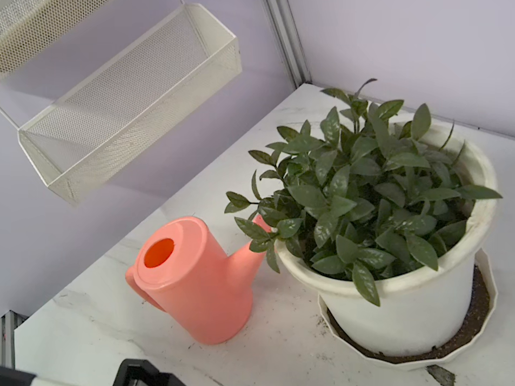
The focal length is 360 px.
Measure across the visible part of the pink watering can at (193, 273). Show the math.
Actual size ≈ 14.2 cm
Opposite edges: (146, 243), (250, 310)
Size in the image = √((250 − 146)² + (310 − 243)²) = 124 px
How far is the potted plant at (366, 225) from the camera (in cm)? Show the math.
Actual size ≈ 15.8 cm
Opposite edges: (311, 288), (453, 129)
Size in the image = √((453 − 311)² + (288 − 129)²) = 213 px
Distance from the camera = focal length × actual size / size in the image = 360 × 15.8 / 213 = 26.7 cm
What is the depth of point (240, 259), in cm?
38.5
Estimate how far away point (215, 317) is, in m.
0.410
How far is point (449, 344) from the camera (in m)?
0.324
